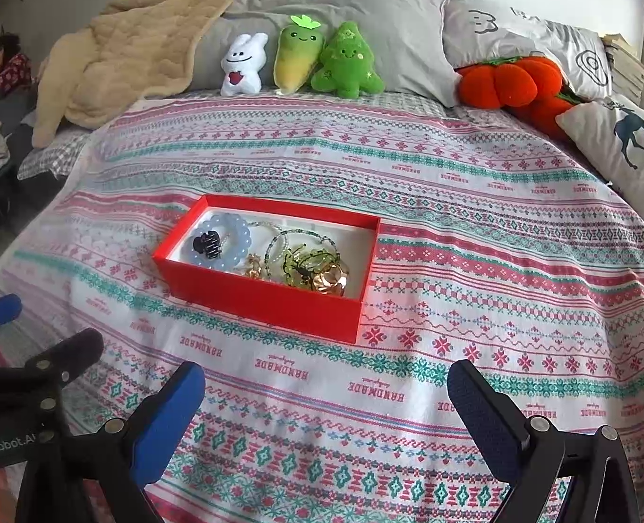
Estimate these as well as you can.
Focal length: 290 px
**Question:** Compute the norm of the vector from the patterned bedspread seen at 467,241 to the surface at 432,127. Answer in millimetres. A rough figure will do.
**Answer:** approx 237 mm

